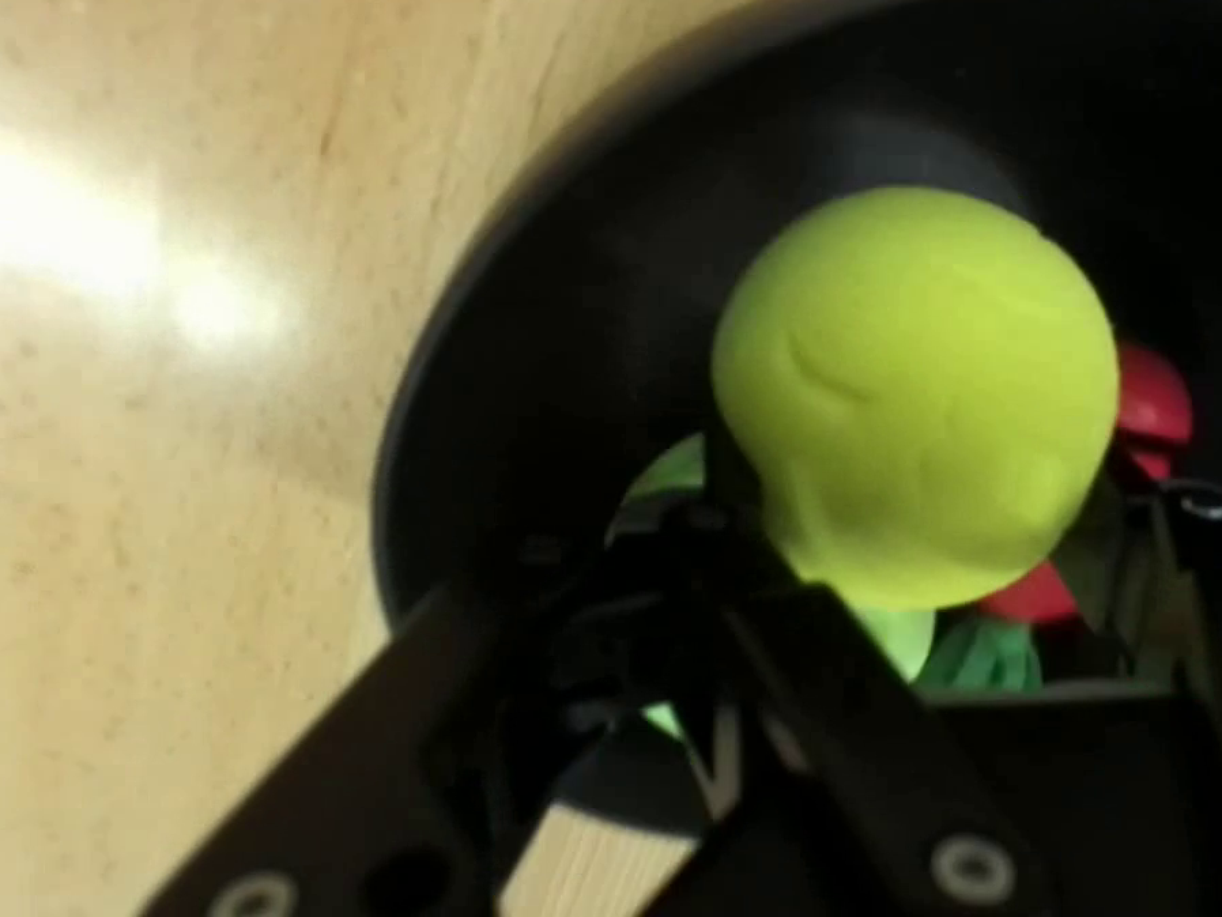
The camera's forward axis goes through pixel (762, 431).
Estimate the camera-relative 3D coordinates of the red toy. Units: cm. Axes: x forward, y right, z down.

[19.3, 7.6, -0.8]

